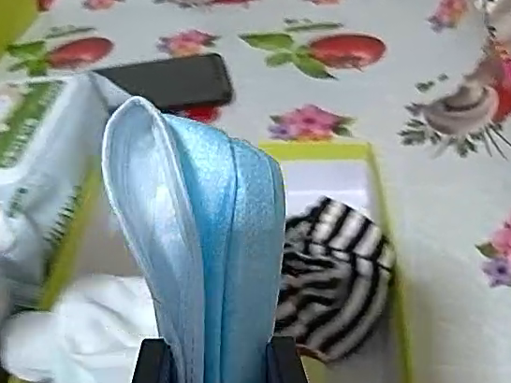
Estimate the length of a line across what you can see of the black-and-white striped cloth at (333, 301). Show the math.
True size: about 7.0 cm
Opposite edges: (327, 364), (344, 203)
Size in the image = sqrt((344 - 327)^2 + (364 - 203)^2) = 162 px
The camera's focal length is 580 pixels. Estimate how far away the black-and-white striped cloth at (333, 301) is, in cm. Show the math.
Distance = focal length * true size / size in the image = 580 * 7.0 / 162 = 25.1 cm
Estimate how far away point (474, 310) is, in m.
0.253
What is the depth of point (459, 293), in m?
0.263
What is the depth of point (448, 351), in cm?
23.9
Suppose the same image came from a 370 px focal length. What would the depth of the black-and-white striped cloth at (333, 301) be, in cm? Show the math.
Distance = focal length * true size / size in the image = 370 * 7.0 / 162 = 16.0 cm
